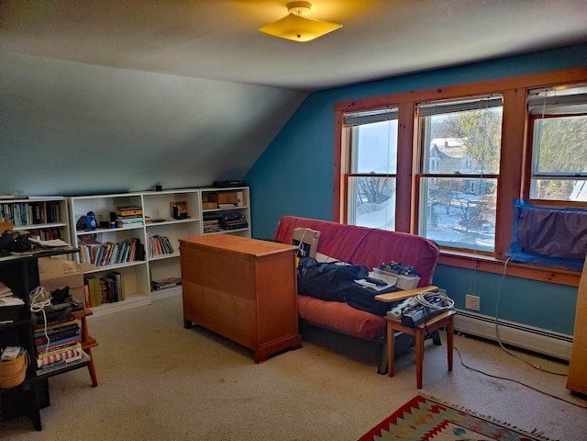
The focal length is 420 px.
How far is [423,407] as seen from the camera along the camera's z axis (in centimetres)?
246

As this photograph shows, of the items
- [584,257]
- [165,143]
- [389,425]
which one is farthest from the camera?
[165,143]

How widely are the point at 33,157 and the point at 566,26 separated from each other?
4.02 metres

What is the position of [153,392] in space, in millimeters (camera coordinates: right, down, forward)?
(-888, 1091, 2684)

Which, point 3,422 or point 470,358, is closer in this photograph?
point 3,422

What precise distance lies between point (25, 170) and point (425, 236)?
3618mm

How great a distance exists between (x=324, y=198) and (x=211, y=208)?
4.70ft

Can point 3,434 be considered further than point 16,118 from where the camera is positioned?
No

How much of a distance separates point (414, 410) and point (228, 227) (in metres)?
3.41

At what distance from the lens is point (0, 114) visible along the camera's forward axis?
124 inches

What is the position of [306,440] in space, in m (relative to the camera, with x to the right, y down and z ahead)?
(0.07, 1.13, 2.17)

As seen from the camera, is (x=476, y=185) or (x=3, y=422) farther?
(x=476, y=185)

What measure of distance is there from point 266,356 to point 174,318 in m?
1.36

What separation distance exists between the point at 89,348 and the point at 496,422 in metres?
2.48

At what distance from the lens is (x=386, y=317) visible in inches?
111

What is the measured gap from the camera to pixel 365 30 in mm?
2480

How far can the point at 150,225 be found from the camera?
4586mm

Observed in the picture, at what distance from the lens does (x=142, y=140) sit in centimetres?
409

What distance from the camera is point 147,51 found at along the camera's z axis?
2.85 m

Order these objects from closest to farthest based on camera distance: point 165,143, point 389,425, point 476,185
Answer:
point 389,425 → point 476,185 → point 165,143

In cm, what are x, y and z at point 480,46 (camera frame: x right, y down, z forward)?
(126, -117, 286)

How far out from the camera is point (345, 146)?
438 centimetres

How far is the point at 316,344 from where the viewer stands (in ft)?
11.1
